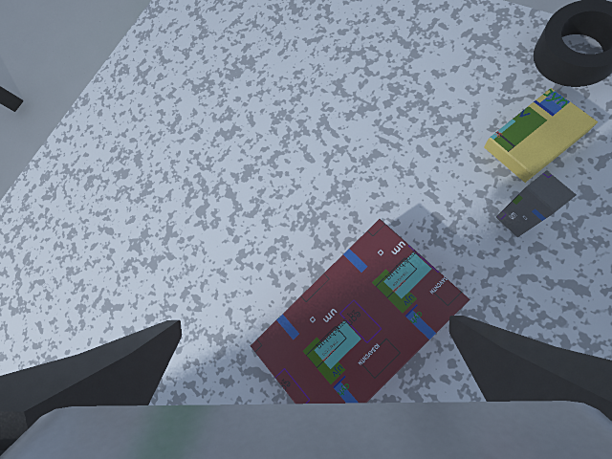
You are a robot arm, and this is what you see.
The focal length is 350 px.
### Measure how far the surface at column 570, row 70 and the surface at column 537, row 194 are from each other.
4.4 inches.

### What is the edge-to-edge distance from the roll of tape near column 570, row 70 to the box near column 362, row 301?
5.9 inches.

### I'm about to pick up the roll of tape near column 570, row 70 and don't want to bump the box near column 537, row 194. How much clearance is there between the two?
3.5 inches.

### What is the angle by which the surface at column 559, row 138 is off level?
0 deg.

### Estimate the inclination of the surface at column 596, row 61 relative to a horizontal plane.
2 deg.

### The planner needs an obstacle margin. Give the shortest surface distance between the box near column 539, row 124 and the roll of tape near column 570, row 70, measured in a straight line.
0.6 inches.

